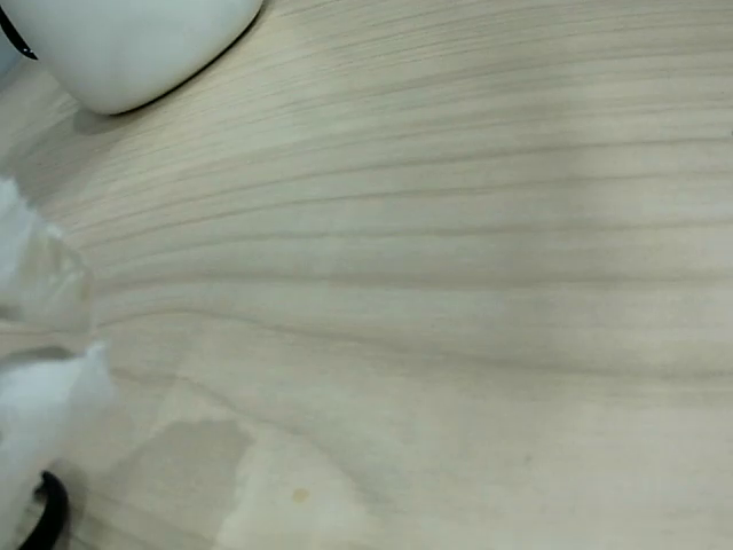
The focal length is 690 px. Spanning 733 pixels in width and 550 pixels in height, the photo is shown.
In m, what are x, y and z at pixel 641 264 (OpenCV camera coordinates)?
(0.031, -0.003, 0.082)

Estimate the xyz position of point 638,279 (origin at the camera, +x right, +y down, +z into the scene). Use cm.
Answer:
(3.0, -0.2, 8.1)

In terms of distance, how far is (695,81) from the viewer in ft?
0.33

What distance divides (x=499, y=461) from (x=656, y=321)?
0.081 feet

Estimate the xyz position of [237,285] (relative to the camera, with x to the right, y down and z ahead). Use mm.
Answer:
(-27, -1, 113)

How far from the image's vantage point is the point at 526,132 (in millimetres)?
107

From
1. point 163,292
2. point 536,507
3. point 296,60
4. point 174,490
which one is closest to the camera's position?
point 536,507

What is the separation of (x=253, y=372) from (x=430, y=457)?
0.03 m

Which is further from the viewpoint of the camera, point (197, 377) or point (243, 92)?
point (243, 92)

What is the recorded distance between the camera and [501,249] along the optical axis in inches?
3.68

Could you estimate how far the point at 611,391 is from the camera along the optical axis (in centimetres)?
7.3

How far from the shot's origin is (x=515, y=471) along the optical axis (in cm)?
7.2

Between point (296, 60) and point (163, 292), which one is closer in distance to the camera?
point (163, 292)

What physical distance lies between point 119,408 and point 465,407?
62 mm

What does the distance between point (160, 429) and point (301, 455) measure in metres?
0.03

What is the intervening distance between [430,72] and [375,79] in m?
0.01

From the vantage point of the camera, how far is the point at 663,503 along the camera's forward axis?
0.06m

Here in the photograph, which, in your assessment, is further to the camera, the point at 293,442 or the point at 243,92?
the point at 243,92

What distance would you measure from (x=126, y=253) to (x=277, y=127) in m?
0.04

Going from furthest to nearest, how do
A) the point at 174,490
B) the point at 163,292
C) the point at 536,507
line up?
1. the point at 163,292
2. the point at 174,490
3. the point at 536,507

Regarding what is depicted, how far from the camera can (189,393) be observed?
3.97 inches

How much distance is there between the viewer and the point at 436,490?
74mm

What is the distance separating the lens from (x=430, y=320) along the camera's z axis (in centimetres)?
9.1
